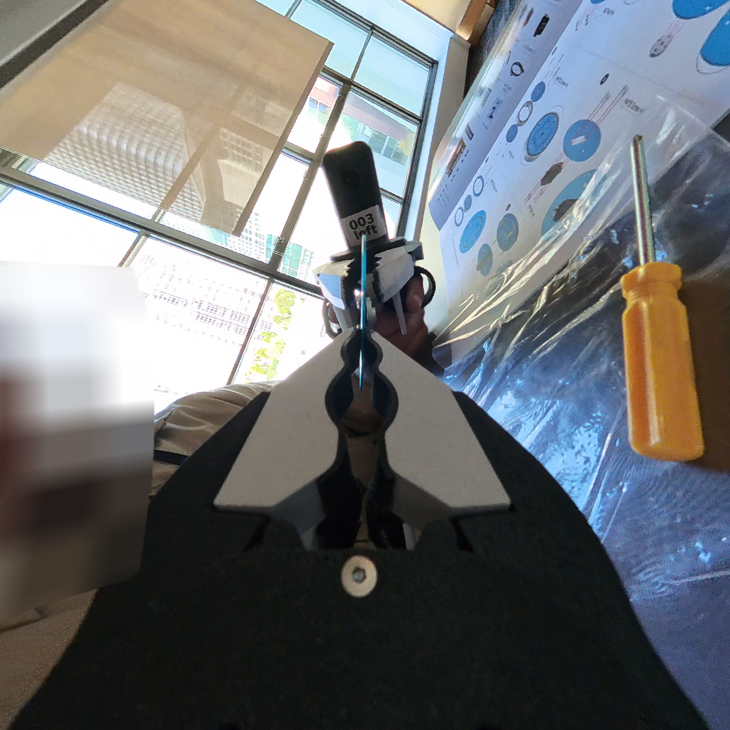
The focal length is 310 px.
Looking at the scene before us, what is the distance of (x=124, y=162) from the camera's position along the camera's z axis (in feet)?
5.97

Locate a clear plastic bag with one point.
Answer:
(572,335)

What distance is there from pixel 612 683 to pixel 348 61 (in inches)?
178.37

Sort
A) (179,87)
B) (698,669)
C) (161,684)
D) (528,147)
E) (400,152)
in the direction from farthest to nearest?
(400,152)
(179,87)
(528,147)
(698,669)
(161,684)

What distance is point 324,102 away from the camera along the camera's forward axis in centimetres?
285.7

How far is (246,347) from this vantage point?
1.91 meters

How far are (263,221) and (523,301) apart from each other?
2388mm

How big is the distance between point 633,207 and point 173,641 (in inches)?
8.14

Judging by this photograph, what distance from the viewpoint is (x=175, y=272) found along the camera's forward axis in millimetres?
1908

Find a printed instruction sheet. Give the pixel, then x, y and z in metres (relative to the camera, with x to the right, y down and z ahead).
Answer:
[553,130], at (0.132, -0.164, 0.214)

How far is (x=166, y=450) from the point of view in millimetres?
321

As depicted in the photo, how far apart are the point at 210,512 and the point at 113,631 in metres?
0.02

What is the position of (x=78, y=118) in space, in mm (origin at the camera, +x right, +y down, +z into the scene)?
(-1663, -1431, 1780)

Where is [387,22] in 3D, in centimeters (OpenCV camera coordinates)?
(25.2, -382.1, 341.8)

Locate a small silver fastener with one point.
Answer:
(357,294)

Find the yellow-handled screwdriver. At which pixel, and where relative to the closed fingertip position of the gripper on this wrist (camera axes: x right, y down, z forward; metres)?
(659, 363), offset (0.095, 0.015, -0.054)

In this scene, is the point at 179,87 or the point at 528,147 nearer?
the point at 528,147

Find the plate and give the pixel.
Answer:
(362, 367)

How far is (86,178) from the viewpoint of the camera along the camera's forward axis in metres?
1.72

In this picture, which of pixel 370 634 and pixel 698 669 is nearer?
pixel 370 634

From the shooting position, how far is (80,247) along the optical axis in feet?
5.87

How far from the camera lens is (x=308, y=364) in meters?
0.11
